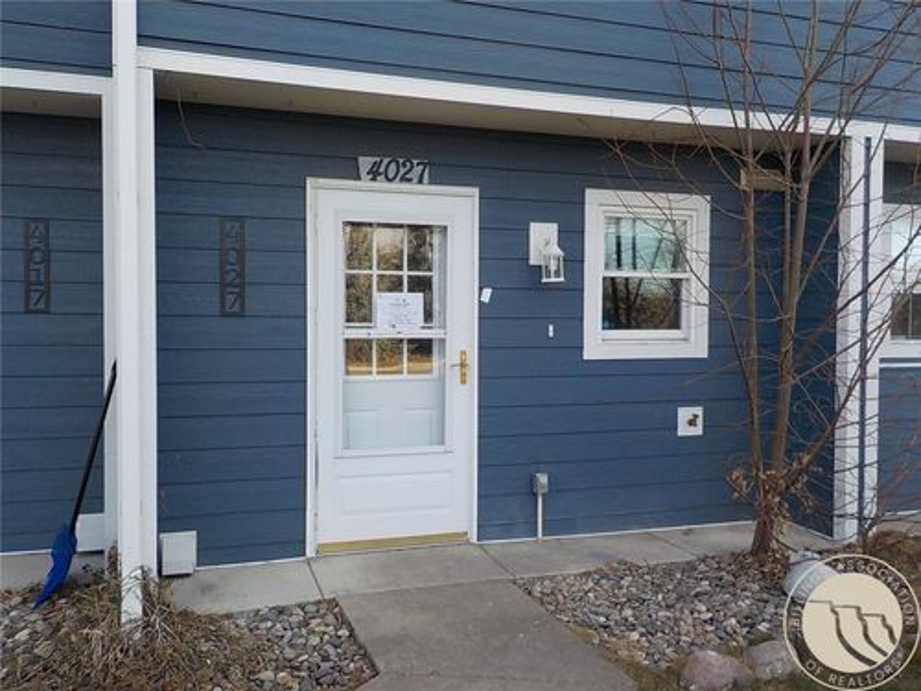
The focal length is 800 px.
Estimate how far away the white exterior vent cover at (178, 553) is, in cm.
416.6
